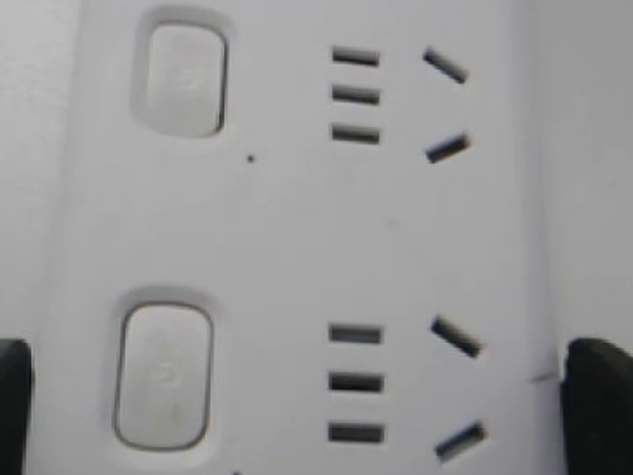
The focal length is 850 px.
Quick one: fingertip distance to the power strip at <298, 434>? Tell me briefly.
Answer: Close to 1.1 cm.
